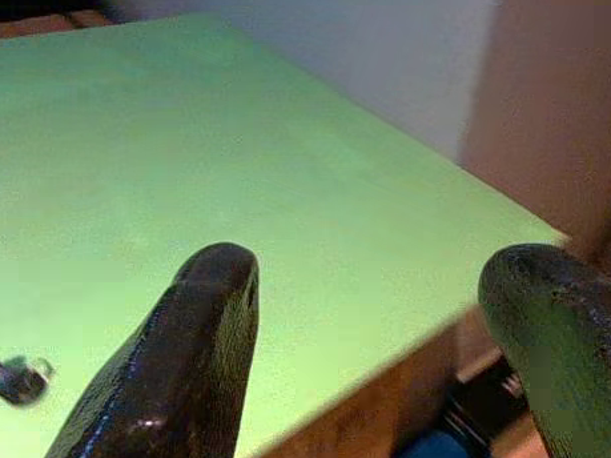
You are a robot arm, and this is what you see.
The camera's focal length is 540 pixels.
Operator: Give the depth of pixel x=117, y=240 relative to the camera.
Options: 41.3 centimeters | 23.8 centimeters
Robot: 41.3 centimeters
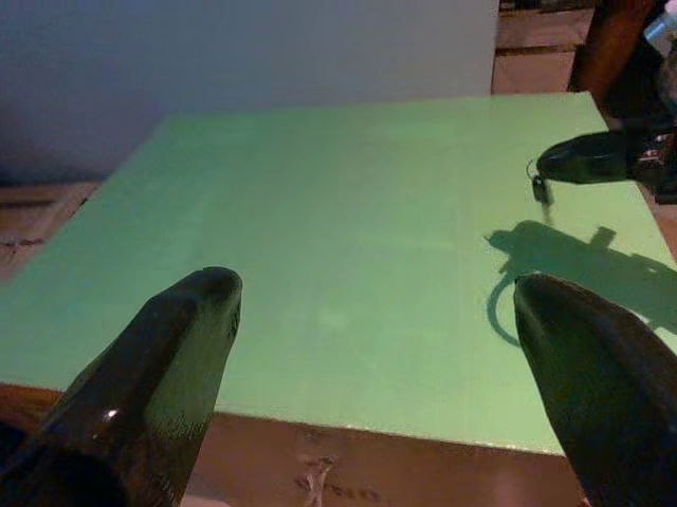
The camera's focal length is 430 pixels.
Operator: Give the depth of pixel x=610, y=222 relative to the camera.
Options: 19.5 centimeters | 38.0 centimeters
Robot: 38.0 centimeters
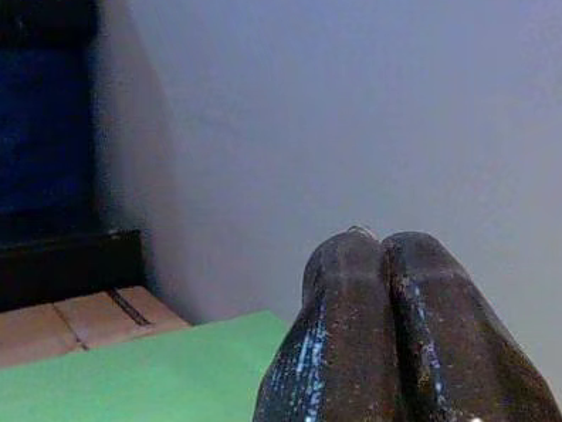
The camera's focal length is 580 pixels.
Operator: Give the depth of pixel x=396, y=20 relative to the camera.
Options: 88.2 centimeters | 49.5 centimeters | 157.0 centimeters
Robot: 49.5 centimeters
